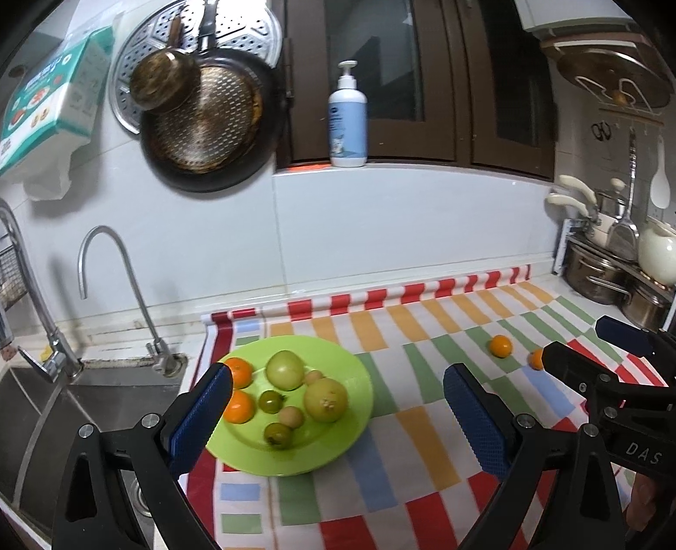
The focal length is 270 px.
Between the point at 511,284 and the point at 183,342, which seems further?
the point at 511,284

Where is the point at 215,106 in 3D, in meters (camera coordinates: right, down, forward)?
(-0.161, -0.226, 0.273)

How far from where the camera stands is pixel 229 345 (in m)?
0.401

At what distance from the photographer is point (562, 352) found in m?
0.100

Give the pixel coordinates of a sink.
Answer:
(42, 412)

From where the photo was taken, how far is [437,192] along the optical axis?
442 mm

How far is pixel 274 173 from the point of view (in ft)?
1.258

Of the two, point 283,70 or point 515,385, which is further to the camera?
point 283,70

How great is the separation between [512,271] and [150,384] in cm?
77.3

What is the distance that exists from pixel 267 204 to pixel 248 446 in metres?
0.334

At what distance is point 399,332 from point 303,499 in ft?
0.956

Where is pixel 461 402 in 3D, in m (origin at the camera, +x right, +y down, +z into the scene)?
(0.049, 0.049, 0.087)

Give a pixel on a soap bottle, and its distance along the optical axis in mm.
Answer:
(348,122), 370 mm

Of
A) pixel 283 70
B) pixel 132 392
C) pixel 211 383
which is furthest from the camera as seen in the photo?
pixel 283 70

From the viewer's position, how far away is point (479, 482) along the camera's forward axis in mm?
175

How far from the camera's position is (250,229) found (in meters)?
0.402

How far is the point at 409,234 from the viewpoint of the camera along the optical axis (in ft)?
1.529

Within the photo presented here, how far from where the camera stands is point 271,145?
343 millimetres

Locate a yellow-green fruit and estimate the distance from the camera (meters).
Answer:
(326, 400), 0.246 meters

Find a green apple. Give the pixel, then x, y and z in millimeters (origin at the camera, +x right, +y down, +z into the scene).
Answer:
(285, 370), at (-62, 111, 295)

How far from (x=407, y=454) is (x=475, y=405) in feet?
0.662

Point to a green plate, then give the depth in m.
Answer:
(354, 386), 0.300 m
